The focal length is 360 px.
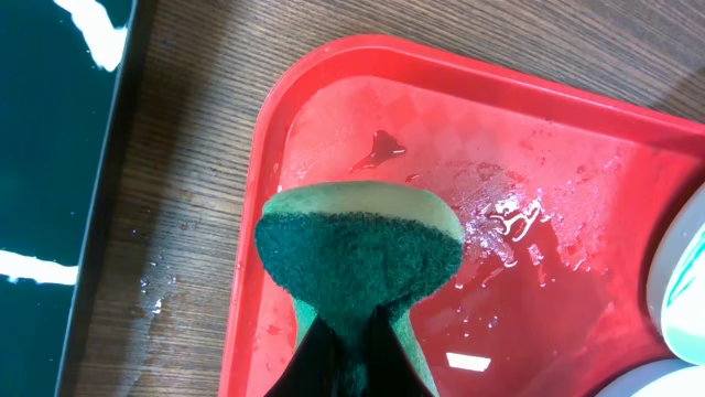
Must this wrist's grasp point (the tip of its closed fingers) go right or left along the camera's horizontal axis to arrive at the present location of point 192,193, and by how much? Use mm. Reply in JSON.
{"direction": "left", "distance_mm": 69}

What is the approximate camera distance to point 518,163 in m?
0.18

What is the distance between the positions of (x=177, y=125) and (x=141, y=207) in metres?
0.04

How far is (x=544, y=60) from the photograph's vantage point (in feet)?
0.56

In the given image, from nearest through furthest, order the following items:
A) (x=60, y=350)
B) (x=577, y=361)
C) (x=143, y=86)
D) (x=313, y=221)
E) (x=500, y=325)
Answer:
(x=313, y=221), (x=143, y=86), (x=60, y=350), (x=500, y=325), (x=577, y=361)

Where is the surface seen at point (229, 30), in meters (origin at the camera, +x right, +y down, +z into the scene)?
(-0.049, -0.066, 0.139)

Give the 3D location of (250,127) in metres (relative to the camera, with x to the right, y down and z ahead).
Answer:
(-0.044, -0.030, 0.152)

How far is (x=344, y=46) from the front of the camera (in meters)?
0.14

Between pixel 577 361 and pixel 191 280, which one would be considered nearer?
pixel 191 280

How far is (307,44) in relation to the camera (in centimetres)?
14.7

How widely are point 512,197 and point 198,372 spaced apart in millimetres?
187

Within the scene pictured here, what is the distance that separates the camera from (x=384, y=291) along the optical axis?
7.9cm

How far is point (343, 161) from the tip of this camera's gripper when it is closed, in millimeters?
85

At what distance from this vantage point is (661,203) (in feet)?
0.70

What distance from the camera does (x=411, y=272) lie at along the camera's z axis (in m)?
0.08

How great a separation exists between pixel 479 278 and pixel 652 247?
0.396 feet

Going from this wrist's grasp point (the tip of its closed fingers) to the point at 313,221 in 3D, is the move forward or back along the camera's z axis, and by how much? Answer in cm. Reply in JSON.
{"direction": "back", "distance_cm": 1.8}

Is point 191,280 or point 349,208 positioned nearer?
point 349,208

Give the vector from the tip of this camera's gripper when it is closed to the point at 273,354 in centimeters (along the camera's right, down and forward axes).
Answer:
(-4.1, 4.8, 9.2)

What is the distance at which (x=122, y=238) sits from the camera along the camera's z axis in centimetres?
15.4

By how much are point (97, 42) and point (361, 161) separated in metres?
0.11

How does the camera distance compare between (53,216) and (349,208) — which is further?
(53,216)

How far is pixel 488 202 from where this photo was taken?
0.19 m

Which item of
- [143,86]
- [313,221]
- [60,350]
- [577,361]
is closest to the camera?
[313,221]

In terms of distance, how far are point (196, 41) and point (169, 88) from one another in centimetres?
2.1

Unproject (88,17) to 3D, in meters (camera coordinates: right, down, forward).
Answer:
(-0.094, -0.064, 0.125)

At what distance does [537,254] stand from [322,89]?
152mm
